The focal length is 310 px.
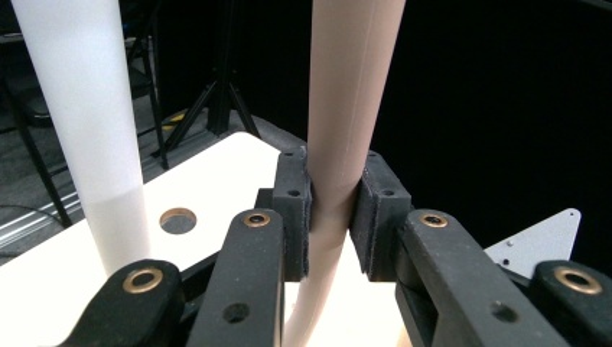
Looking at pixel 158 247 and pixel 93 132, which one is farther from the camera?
pixel 158 247

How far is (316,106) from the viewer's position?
7.6 centimetres

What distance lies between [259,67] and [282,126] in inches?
12.28

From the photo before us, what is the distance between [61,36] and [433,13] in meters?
1.197

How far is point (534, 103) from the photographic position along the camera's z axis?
101.9cm

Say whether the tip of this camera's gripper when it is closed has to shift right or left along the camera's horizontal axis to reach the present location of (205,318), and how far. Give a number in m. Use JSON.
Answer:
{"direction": "left", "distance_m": 0.026}

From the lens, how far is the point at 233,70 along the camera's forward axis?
147.6 cm

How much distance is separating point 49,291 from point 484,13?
4.016ft

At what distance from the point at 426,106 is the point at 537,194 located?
0.516 m

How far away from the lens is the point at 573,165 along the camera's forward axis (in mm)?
1044

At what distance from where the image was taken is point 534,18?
920 millimetres

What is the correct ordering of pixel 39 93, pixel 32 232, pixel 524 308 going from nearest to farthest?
pixel 524 308, pixel 39 93, pixel 32 232

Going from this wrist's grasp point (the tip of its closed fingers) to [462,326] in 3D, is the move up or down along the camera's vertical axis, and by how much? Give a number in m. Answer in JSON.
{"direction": "down", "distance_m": 0.022}

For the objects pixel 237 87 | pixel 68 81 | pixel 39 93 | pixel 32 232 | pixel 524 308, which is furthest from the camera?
pixel 237 87

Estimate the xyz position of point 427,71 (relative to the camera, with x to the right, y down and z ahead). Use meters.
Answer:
(0.444, -0.371, 1.133)

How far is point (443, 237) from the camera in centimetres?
6.9

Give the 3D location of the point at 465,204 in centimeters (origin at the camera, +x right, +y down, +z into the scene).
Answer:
(66.3, 12.7, 129.5)

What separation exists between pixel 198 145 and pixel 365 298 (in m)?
1.396

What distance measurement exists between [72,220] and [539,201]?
171.9 centimetres

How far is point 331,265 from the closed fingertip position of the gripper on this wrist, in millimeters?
32

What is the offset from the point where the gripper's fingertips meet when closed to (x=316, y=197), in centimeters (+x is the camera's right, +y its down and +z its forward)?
(-0.7, 0.5, -1.8)

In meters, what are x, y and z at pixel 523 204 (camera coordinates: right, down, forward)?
(0.829, 0.117, 1.185)

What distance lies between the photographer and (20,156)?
4.043 feet

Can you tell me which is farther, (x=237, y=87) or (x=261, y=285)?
(x=237, y=87)

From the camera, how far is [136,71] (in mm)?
1125

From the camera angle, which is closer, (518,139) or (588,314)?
(588,314)

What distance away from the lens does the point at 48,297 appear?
1.077 feet
